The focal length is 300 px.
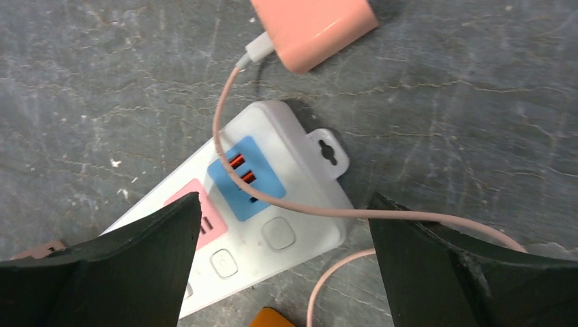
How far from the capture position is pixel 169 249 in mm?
108

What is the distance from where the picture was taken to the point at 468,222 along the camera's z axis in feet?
0.392

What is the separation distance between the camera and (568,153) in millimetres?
119

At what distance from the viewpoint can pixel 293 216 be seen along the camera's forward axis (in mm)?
140

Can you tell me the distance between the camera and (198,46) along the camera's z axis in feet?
0.583

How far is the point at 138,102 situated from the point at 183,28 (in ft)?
0.209

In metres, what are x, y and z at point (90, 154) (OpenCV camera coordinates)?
(-0.162, -0.008, 0.239)

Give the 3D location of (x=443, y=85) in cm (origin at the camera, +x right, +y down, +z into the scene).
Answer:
(7.0, -3.5, 13.1)

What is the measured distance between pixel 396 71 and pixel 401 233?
0.076 meters

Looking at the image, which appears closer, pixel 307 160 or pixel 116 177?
pixel 307 160

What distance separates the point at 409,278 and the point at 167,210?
0.092 meters

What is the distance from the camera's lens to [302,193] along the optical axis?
13.5cm

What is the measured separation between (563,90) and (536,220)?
2.17 inches

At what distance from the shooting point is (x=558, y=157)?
0.120 m

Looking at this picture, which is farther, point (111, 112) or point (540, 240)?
point (111, 112)

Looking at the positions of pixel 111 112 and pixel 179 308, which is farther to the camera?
pixel 111 112

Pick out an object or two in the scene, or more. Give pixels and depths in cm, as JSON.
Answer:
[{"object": "pink charger", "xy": [313, 27], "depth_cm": 12.2}]

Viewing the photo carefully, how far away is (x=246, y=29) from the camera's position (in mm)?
163
